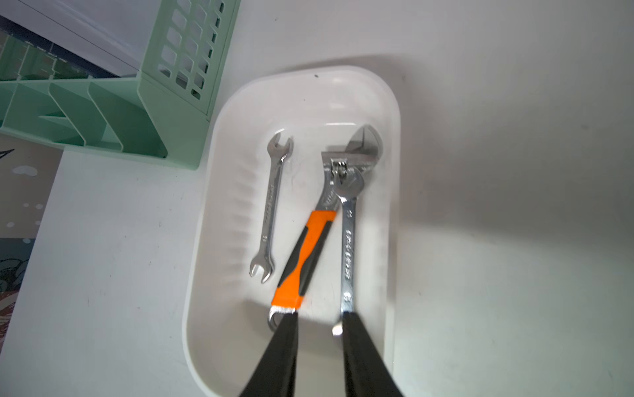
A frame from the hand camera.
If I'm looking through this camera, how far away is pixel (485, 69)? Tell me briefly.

20.2 cm or so.

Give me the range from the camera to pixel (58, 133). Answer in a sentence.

Its depth is about 33.8 cm.

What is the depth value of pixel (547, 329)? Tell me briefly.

Around 16.2 cm.

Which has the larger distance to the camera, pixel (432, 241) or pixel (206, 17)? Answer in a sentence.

The farther one is pixel (206, 17).

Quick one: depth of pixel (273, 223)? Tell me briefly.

24.1 cm or so.

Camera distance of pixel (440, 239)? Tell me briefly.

Maybe 19.0 cm.

